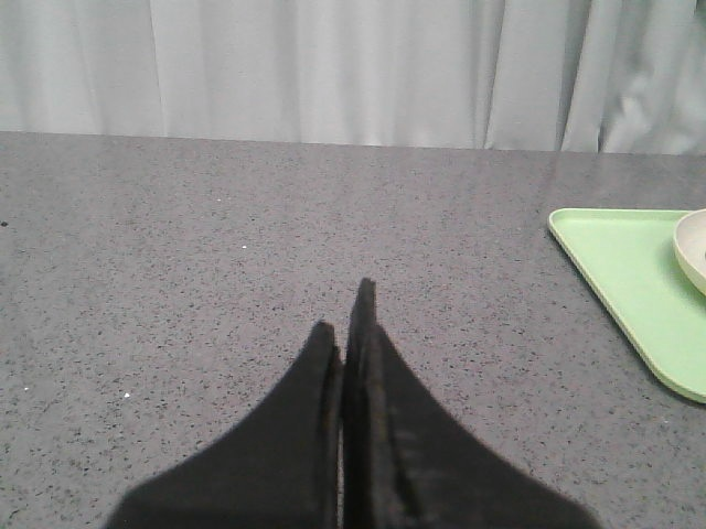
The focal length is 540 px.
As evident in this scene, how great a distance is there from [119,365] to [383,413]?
34.0cm

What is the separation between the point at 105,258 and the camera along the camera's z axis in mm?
485

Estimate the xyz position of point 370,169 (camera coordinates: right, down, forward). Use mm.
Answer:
(21, -90, 686)

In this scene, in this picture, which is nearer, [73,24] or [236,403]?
[236,403]

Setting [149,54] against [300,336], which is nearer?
[300,336]

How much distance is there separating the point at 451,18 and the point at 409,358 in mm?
472

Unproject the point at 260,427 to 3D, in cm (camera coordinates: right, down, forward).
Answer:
(-1.3, 2.6, 7.7)

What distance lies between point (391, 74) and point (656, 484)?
554mm

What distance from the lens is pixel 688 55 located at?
72.1 centimetres

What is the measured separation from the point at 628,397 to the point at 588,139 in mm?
494

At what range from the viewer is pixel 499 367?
0.387 m

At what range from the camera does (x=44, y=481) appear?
297mm

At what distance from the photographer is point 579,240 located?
1.794 feet

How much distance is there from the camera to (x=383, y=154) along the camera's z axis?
2.403 ft

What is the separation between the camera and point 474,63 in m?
0.711

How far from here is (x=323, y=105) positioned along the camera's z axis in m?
0.733

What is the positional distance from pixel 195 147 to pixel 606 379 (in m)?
0.561

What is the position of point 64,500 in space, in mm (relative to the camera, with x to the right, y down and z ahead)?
(-153, 138, 287)

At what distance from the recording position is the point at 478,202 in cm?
62.0

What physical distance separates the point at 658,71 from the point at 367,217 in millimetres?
460

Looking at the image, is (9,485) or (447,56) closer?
(9,485)

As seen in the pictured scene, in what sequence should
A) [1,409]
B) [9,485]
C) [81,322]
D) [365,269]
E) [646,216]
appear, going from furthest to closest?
[646,216] → [365,269] → [81,322] → [1,409] → [9,485]

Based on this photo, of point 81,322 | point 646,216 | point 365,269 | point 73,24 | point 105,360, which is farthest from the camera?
point 73,24
